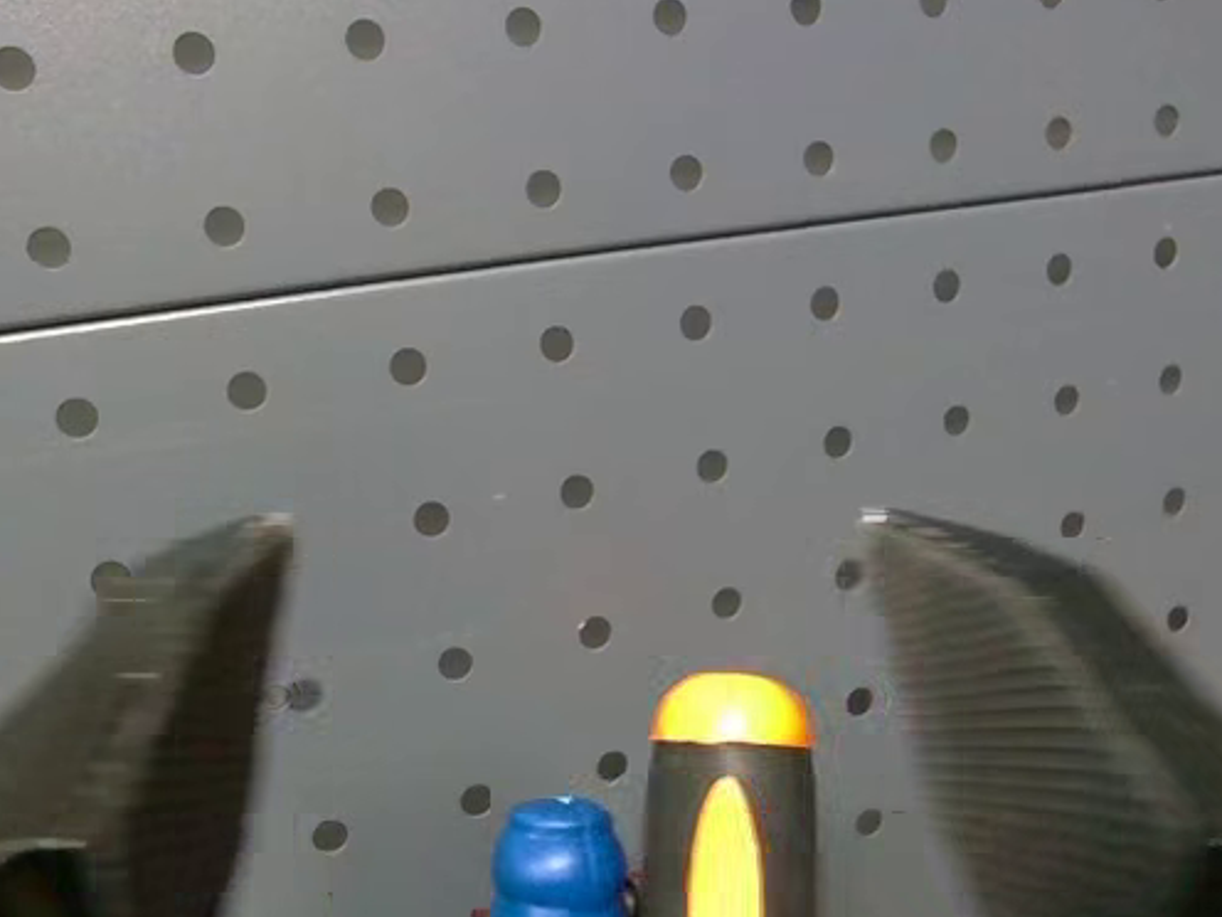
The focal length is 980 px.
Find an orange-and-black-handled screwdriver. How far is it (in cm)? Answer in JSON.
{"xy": [730, 856], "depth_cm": 13.4}
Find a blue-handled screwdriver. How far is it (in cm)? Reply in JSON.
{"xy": [558, 915], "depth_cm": 15.0}
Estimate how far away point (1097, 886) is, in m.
0.067
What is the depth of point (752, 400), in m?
0.200
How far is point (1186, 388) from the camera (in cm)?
22.4
